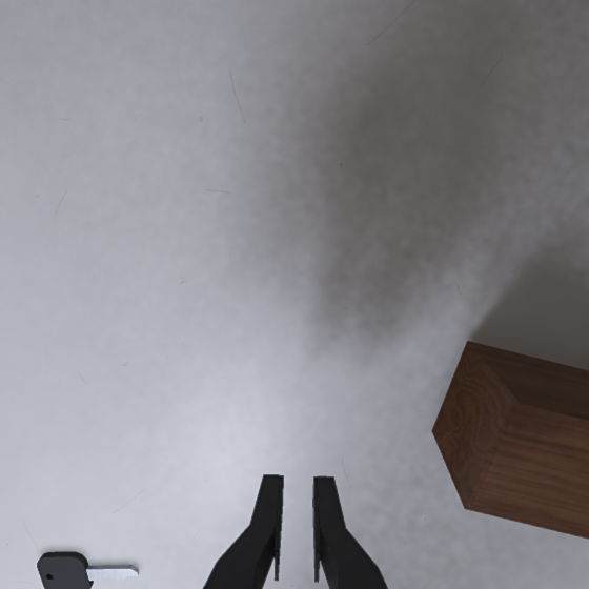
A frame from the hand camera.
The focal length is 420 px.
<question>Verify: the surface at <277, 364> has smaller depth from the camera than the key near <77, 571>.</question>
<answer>Yep</answer>
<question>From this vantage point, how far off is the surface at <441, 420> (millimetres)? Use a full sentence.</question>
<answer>In camera coordinates, the surface at <441, 420> has a depth of 176 mm.</answer>
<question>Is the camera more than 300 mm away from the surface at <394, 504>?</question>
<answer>Nope</answer>
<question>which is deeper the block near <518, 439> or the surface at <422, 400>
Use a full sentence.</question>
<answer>Comparing the surface at <422, 400> and the block near <518, 439>, the more distant object is the surface at <422, 400>.</answer>
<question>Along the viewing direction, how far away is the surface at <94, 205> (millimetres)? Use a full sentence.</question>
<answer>The distance between the lens and the surface at <94, 205> is 165 mm.</answer>
